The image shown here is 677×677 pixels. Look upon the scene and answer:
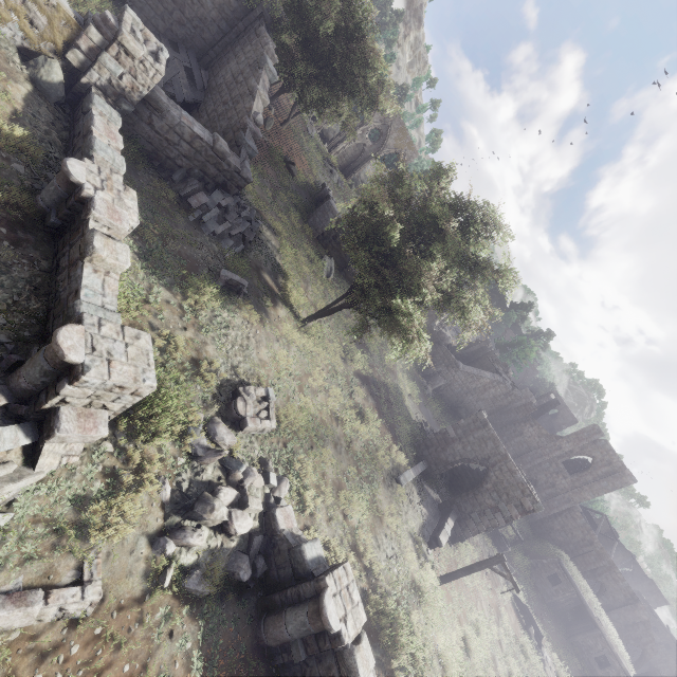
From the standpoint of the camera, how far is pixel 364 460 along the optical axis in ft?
50.3

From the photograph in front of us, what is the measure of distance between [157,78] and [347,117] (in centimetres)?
2374

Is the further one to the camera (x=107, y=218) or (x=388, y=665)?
(x=388, y=665)

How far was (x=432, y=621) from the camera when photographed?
12883 mm

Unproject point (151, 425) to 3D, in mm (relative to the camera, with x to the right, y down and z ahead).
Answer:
(-4182, 1955, 7582)

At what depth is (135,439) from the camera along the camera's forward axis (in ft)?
23.7

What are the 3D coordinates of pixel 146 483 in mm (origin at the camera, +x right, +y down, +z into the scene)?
(-3973, 3009, 7004)

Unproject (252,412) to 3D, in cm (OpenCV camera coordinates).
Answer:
(-259, 221, 1017)

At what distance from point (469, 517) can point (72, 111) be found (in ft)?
83.7

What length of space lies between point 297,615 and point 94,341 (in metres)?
7.08

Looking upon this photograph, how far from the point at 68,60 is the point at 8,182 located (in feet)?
15.9

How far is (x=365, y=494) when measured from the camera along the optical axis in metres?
13.8

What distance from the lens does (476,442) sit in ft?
67.9

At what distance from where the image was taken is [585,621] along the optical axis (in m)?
26.9

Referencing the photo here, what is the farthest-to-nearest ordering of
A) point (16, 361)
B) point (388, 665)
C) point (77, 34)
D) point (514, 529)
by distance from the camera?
point (514, 529) > point (388, 665) > point (77, 34) > point (16, 361)

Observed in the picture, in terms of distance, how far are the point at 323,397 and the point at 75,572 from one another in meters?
10.8

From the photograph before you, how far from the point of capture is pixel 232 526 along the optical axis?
7758 millimetres

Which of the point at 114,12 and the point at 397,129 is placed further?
the point at 397,129

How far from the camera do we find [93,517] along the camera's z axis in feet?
20.0

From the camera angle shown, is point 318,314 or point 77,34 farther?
point 318,314

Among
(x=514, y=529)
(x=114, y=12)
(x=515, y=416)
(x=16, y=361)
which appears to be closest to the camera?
(x=16, y=361)

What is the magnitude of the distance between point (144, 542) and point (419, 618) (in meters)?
10.7

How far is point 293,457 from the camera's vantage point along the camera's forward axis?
38.7 feet
